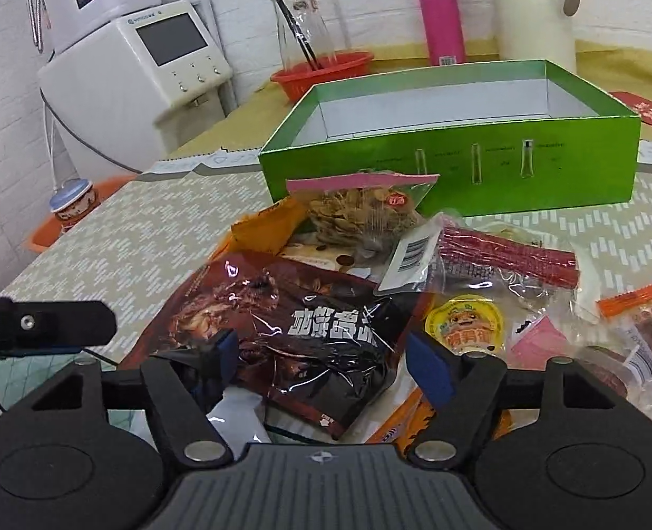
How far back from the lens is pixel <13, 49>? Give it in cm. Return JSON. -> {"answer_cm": 68.7}
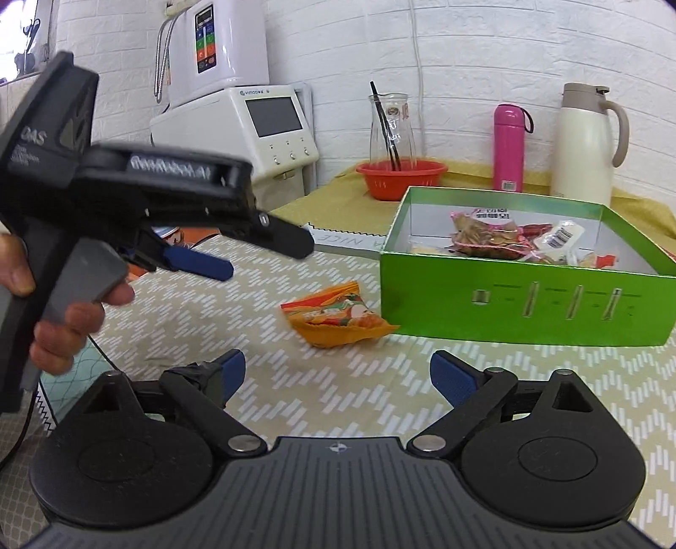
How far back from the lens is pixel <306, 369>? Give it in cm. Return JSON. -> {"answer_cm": 21.6}
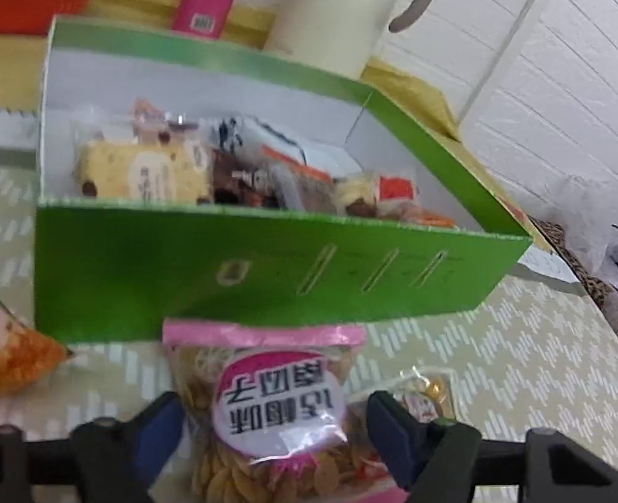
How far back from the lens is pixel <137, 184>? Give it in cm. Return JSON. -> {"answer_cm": 17.8}
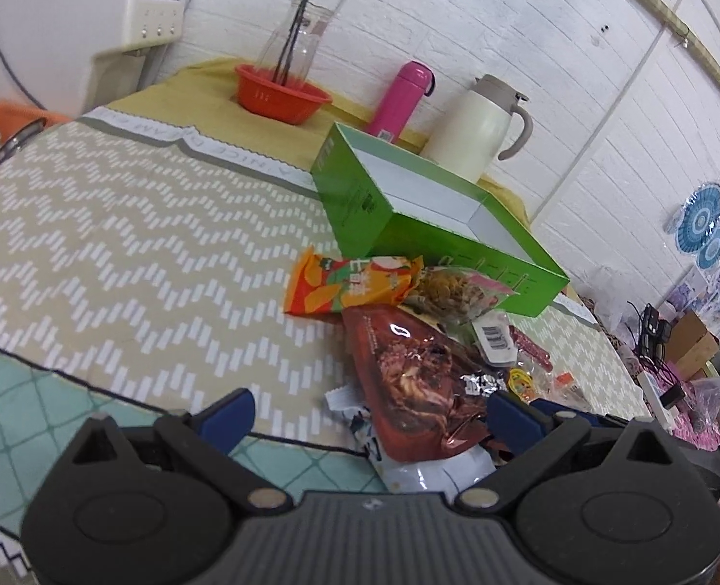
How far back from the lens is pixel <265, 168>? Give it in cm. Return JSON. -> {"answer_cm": 37.8}
